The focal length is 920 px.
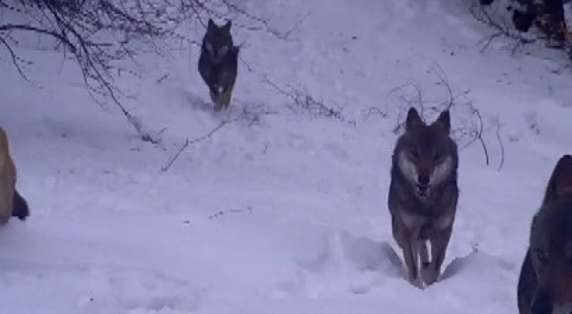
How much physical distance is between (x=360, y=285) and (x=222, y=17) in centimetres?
1313

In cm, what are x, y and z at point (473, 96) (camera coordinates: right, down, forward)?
(316, -101, 1540)

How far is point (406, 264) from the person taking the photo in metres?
8.04

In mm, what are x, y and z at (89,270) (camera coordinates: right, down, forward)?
(-1315, 764, 6292)

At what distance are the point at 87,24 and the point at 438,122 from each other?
15.9 feet

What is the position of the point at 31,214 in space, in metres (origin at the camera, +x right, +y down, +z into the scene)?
(-2.17, 0.50, 8.08)

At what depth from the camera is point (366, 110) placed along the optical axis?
14961 mm

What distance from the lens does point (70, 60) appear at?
581 inches

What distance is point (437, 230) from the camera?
8.29 meters

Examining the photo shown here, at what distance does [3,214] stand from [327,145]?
5.95 metres

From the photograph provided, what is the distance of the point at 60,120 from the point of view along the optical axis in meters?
12.1

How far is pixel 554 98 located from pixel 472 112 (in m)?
1.56

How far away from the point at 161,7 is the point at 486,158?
6.19 m

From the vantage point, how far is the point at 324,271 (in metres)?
7.36

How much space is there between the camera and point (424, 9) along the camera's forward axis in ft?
63.3

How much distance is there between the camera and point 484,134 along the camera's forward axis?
13.8 meters

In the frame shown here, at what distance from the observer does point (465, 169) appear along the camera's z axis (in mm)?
12184
